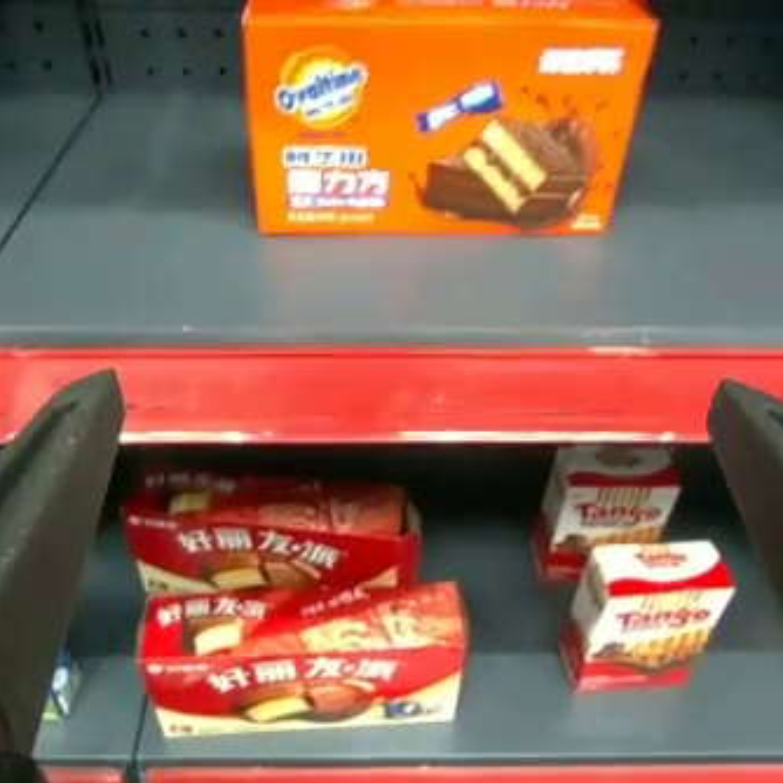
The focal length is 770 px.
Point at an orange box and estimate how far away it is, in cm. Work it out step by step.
Pixel: (441, 109)
Opposite edges: (249, 117), (636, 117)
Size in the image = 636 - 249 = 387 px
Physical size ≈ 17.9 cm
Distance from the camera = focal length · physical size / size in the image = 770 · 17.9 / 387 = 35.6 cm
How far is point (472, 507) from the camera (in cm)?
78.4
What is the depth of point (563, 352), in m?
0.328
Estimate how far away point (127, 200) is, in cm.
42.3
